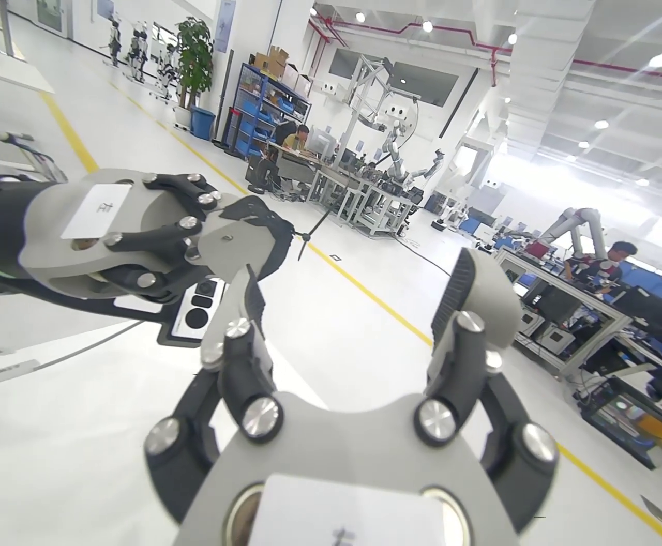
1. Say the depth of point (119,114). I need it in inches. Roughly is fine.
Roughly 138 inches.
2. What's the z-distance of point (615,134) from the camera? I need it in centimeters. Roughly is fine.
Roughly 453 centimeters.
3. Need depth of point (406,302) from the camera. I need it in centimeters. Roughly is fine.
Roughly 255 centimeters.
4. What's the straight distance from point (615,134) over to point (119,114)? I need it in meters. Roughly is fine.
Roughly 8.79 meters.
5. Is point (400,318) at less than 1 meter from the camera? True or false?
False.
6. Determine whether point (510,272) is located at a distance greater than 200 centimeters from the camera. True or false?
True.
